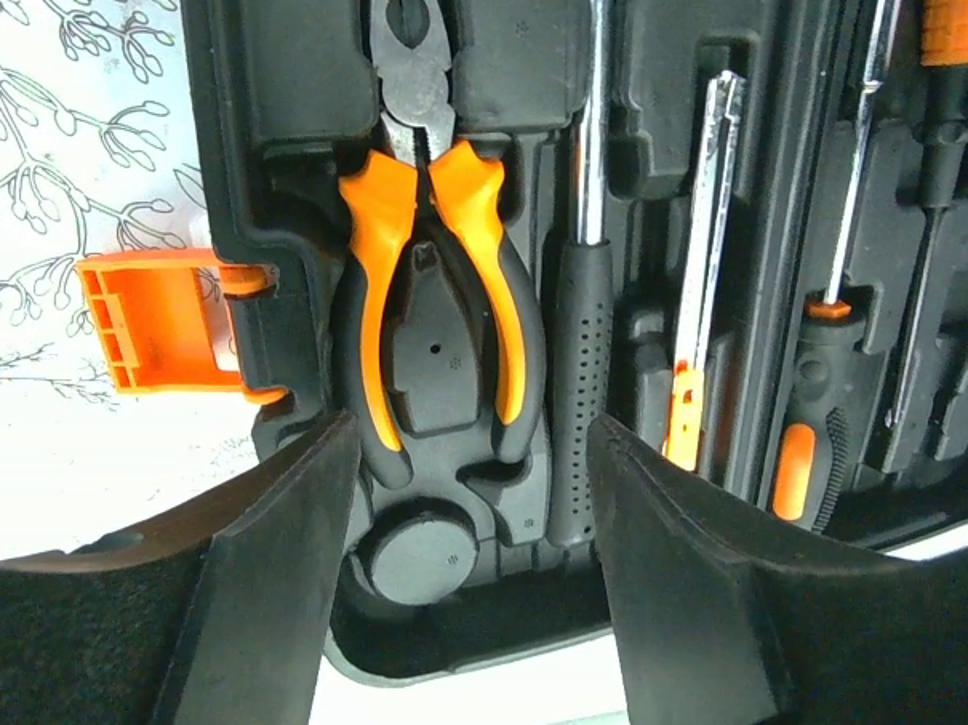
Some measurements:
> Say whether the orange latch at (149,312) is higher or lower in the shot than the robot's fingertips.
higher
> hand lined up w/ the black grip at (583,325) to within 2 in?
yes
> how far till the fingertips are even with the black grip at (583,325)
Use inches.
about 1.4 in
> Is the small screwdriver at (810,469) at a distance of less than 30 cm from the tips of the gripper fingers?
yes
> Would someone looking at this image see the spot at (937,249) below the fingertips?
no
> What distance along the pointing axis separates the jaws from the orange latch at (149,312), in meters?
about 0.028 m
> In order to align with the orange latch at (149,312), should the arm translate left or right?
left
